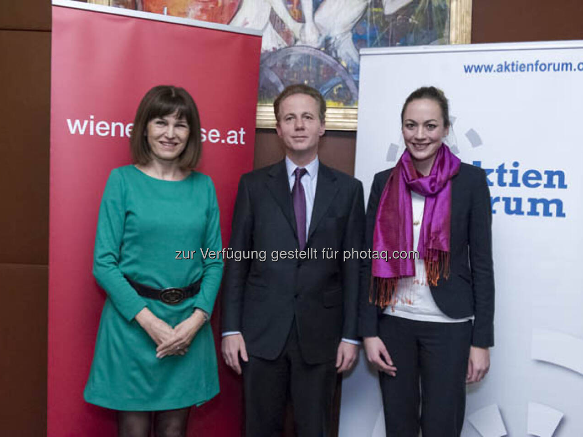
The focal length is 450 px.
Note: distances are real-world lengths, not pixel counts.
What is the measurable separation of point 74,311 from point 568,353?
2.31 meters

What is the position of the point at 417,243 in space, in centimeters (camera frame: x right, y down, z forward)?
(52, 10, 185)

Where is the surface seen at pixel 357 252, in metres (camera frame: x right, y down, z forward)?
(0.28, 0.15, 1.91)

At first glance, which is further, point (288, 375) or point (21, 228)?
point (21, 228)

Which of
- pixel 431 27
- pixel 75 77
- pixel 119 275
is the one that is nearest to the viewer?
pixel 119 275

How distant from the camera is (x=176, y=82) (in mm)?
2135

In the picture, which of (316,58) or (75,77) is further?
(316,58)

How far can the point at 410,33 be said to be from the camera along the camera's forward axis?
2.55 m

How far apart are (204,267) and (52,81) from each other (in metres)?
1.07

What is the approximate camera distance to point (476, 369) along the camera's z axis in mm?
1784

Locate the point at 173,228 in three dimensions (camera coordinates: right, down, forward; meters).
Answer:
(-0.45, 0.04, 1.76)

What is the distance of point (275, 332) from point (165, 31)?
1.45 m

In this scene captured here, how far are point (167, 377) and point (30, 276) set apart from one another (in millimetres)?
1369

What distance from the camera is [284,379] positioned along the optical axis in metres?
1.86

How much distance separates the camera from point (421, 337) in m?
1.80

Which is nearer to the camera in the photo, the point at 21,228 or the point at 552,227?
the point at 552,227

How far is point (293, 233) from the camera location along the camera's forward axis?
6.04 feet

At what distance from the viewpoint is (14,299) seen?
105 inches

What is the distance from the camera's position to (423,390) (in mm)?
1839

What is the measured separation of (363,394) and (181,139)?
1.54 meters

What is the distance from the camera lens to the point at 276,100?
1.98 metres

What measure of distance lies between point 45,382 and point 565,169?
10.0 ft

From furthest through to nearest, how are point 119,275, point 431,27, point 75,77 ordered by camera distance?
point 431,27
point 75,77
point 119,275
